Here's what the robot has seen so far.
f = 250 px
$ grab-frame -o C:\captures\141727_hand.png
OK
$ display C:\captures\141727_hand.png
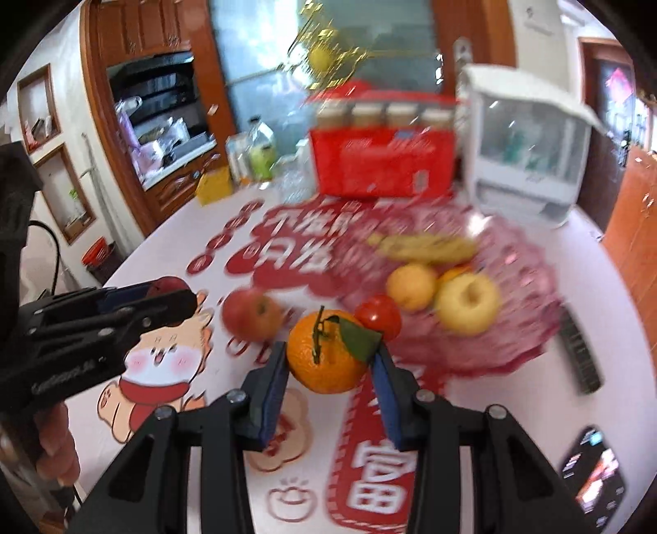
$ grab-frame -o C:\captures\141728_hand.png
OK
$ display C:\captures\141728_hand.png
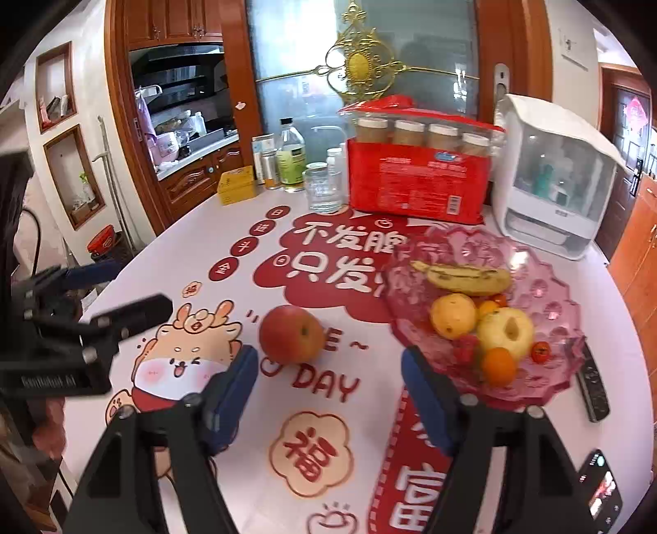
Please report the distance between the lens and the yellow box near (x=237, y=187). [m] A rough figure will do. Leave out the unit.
0.61
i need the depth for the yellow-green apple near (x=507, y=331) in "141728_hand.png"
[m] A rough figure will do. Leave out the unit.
0.22
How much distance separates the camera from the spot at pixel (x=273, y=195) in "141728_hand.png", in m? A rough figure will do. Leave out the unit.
0.63
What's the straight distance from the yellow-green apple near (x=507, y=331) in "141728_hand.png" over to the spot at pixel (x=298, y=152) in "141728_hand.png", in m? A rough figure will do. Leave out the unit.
0.58
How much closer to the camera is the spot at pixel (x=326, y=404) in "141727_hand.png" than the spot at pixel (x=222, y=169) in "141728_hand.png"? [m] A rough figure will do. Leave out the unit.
1.31
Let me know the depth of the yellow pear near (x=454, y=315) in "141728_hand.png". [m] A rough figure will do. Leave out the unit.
0.25
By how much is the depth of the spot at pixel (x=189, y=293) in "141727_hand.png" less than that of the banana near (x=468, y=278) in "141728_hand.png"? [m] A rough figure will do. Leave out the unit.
0.12
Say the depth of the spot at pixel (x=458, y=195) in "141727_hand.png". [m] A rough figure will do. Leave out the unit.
0.48
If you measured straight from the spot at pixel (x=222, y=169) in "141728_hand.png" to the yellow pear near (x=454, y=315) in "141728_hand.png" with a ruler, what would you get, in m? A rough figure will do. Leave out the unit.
1.78
